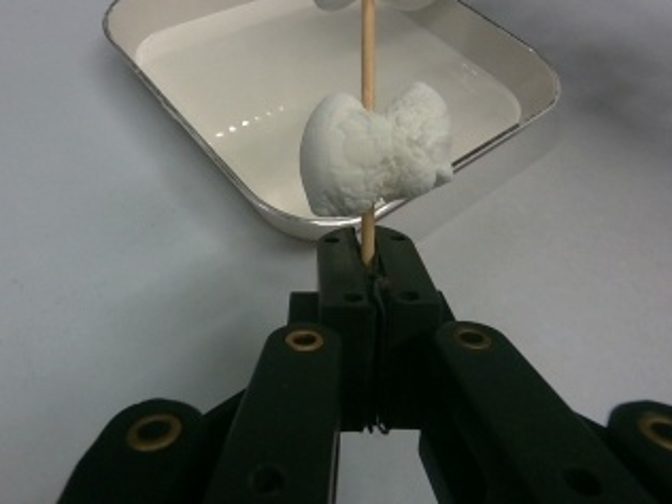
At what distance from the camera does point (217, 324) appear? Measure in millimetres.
Approximately 136 millimetres.
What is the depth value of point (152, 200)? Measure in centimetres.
The depth is 15.7 centimetres.
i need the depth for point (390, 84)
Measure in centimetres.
It's roughly 20.6 centimetres from the lens.
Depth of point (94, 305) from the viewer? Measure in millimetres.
It's 133 millimetres away.
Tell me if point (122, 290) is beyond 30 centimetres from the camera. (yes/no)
no
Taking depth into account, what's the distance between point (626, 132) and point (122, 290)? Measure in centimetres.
That's roughly 22.1 centimetres.
